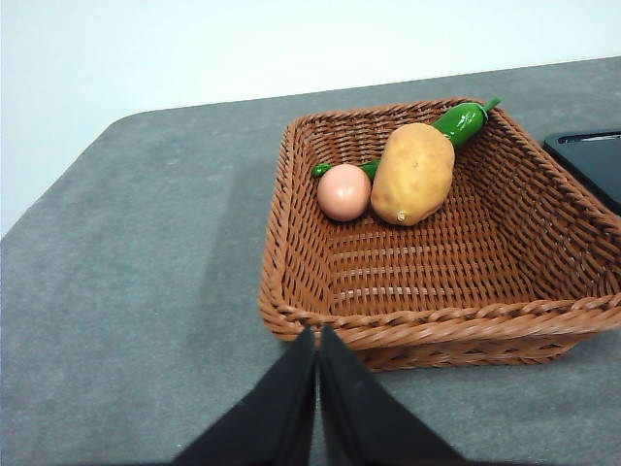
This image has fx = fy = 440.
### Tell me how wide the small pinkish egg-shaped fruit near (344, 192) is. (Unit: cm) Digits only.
4.1

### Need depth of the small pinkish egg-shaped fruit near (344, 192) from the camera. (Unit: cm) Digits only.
33.6

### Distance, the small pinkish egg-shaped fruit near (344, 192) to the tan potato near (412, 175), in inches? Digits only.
2.1

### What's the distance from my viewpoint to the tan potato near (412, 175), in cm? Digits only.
31.0

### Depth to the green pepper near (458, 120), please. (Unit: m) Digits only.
0.386

